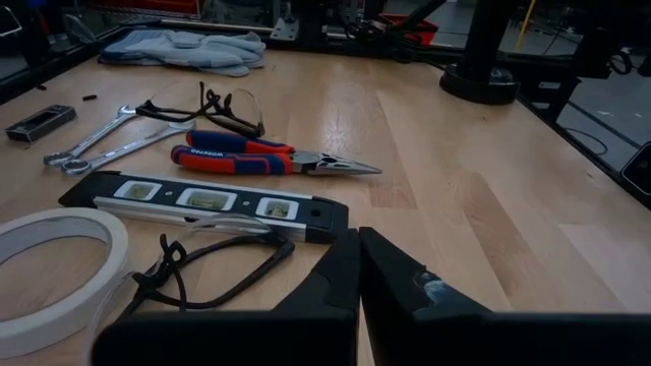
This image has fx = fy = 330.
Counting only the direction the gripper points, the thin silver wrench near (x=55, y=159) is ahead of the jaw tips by 7.8 inches.
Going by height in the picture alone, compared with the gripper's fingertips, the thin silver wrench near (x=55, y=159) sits higher.
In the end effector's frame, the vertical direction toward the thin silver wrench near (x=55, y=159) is down.
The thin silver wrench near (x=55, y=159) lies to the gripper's left.
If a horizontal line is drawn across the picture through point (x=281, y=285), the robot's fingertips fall above it.
